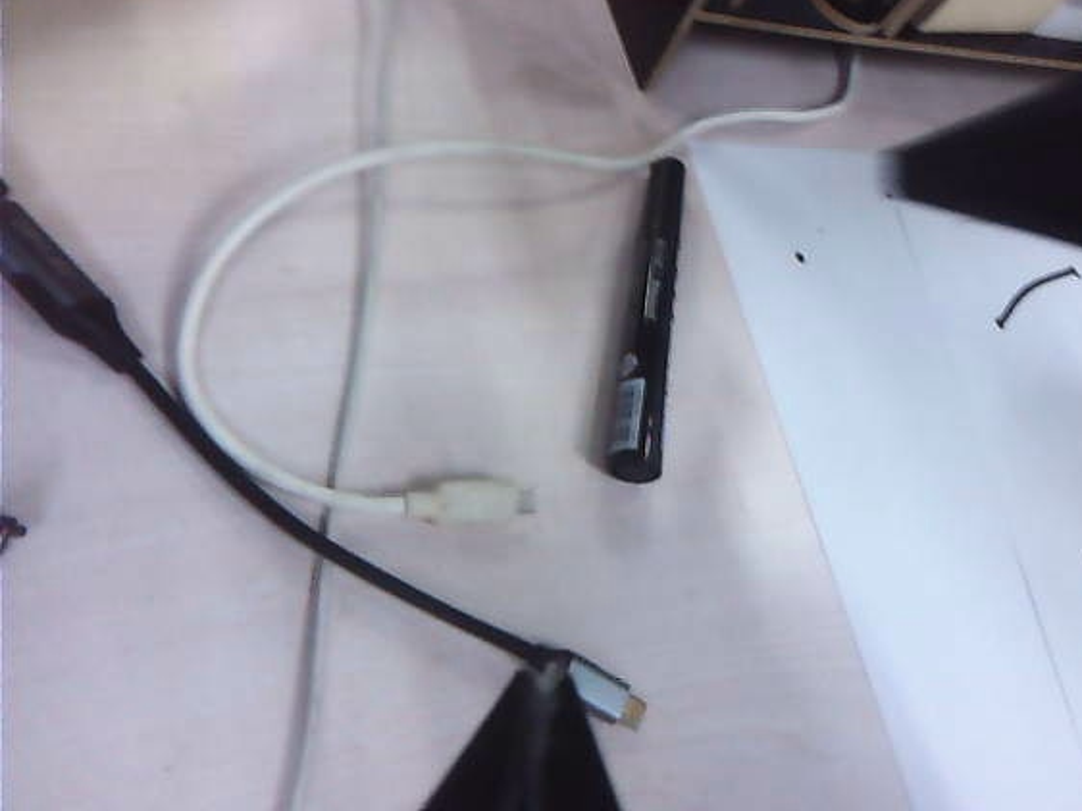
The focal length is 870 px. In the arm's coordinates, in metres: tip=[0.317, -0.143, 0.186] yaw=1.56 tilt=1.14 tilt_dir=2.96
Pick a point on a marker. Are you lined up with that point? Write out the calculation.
Marker: pixel (636, 449)
Going straight down, the gripper lands: below the image
Error right in the image ≈ 0.062 m
Error up in the image ≈ 0.110 m
Image right, in the arm's axes = (cos(yaw), sin(yaw)) = (cos(1.56), sin(1.56)) = (0.011, 1.000)
Image up, in the arm's axes = (-sin(yaw), cos(yaw)) = (-1.000, 0.011)
Move = error right × image right + error up × image up = 0.062 × (0.011, 1.000) + 0.110 × (-1.000, 0.011) = (-0.109, 0.063) m
Target = tip + move = (0.317, -0.143) + (-0.109, 0.063) = (0.208, -0.080) m
Length of the move = √((-0.109)² + 0.063²) = 0.126 m
Lined up (within 0.02 m)? 0.126 ≥ 0.02, so no
